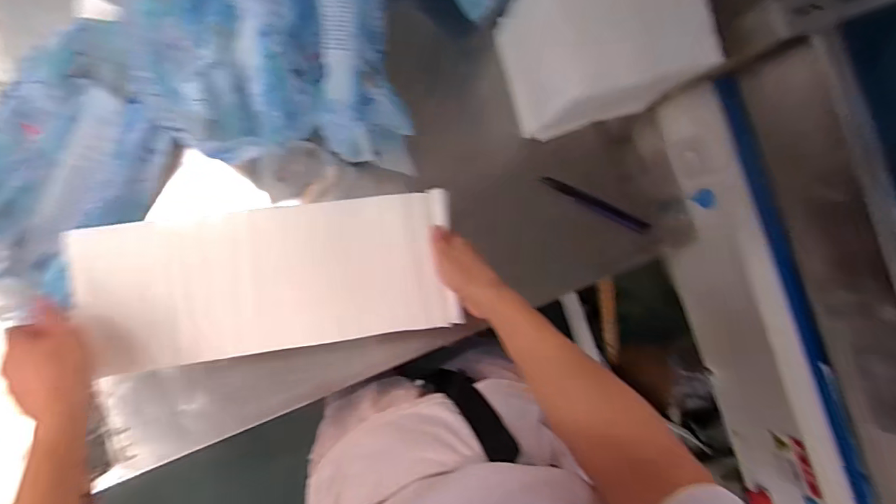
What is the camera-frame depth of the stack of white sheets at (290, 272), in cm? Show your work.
Edges: (72, 305), (432, 259)
Actual span across the line of sight ≈ 39.0 cm
Apparent span = sqrt((432 - 72)^2 + (305 - 259)^2) = 363 px
Focal length ≈ 460 px
Distance from the camera = focal length * actual span / apparent span = 460 * 39.0 / 363 = 49.4 cm
